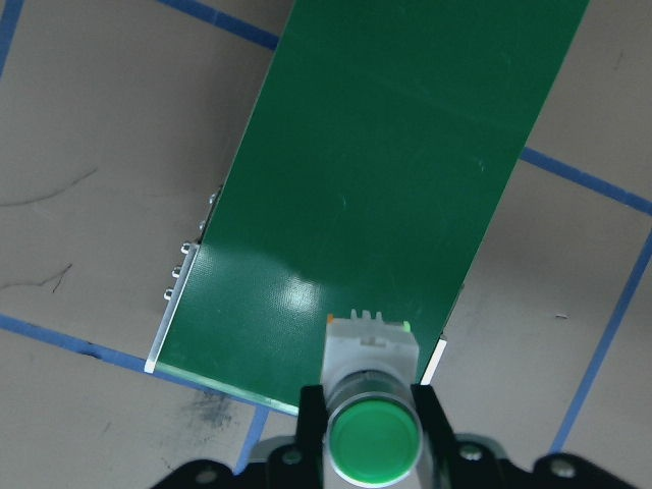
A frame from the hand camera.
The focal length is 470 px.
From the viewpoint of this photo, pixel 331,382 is 153 mm away.
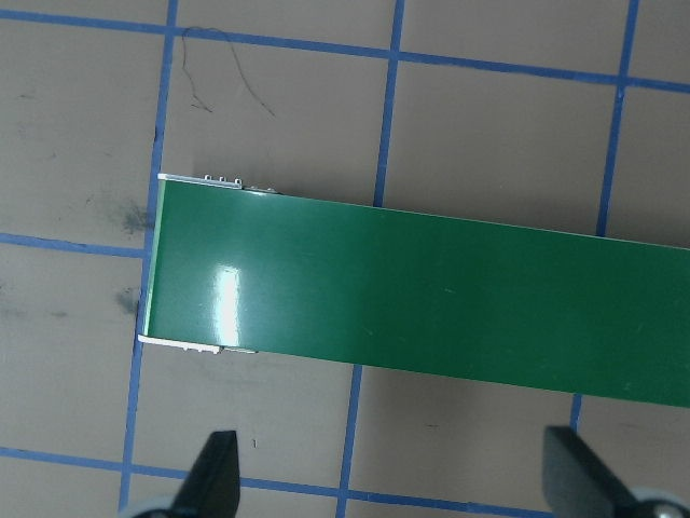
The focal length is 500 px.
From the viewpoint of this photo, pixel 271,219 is 464 mm away.
